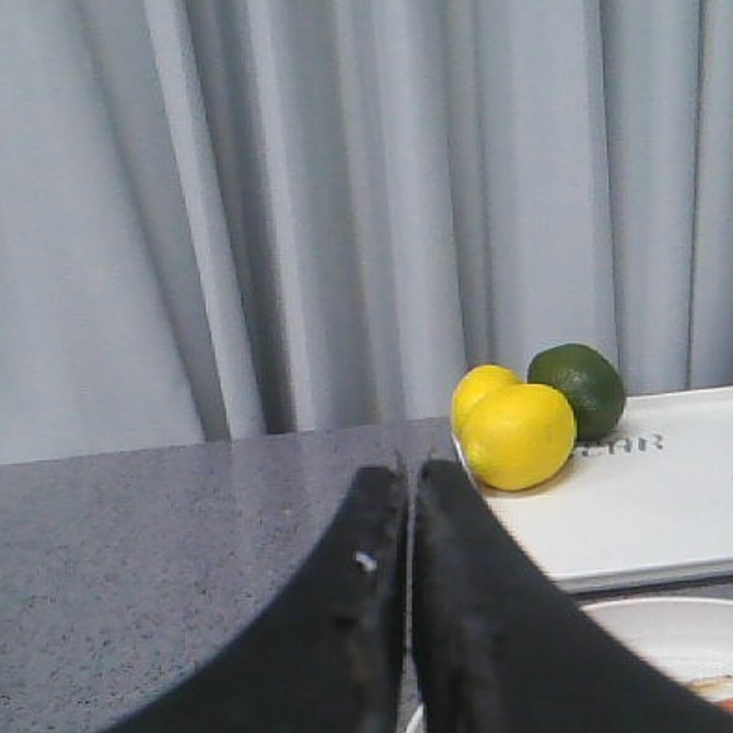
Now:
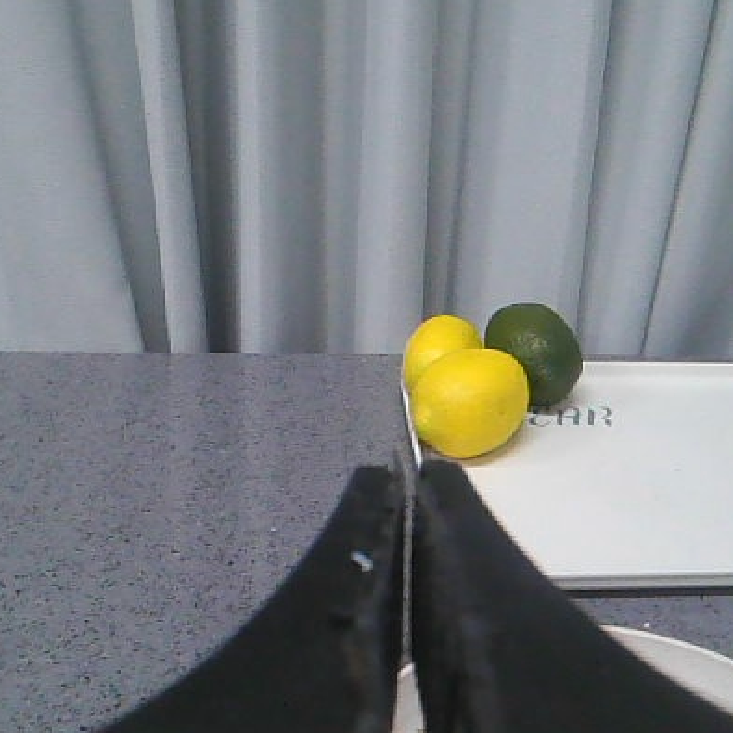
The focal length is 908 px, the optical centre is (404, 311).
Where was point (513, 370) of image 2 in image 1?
[554, 398]
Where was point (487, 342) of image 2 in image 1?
[529, 382]
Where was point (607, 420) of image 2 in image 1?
[659, 445]
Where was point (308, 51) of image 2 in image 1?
[331, 143]
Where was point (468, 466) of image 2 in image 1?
[525, 496]
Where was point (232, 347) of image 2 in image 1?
[289, 428]
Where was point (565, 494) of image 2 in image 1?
[622, 509]
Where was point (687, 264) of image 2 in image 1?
[717, 294]
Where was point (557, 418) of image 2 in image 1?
[609, 449]
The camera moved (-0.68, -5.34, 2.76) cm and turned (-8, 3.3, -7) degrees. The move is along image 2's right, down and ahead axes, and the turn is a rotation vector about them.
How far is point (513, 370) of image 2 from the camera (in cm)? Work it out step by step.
In image 1: (554, 398)
Lens distortion: small
Without the rotation = (554, 398) rotated by (8, -3.3, 7) degrees = (496, 285)
Disparity in y = 285 − 370 = -85 px
Pixels from centre = 285 − 311 = -26 px
Depth = (focal length × move down − pixels from centre × move ahead) / disparity = (908 × (-5.34) − (-26) × 2.76) / (-85) = (-4848.72 − (-71.76)) / (-85) = -4776.96 / (-85) = 56.2 cm
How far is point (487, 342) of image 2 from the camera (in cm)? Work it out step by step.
In image 1: (529, 382)
Lens distortion: small
Without the rotation = (529, 382) rotated by (8, -3.3, 7) degrees = (474, 267)
Disparity in y = 267 − 342 = -75 px
Pixels from centre = 267 − 311 = -44 px
Depth = (focal length × move down − pixels from centre × move ahead) / disparity = (908 × (-5.34) − (-44) × 2.76) / (-75) = (-4848.72 − (-121.44)) / (-75) = -4727.28 / (-75) = 63.0 cm
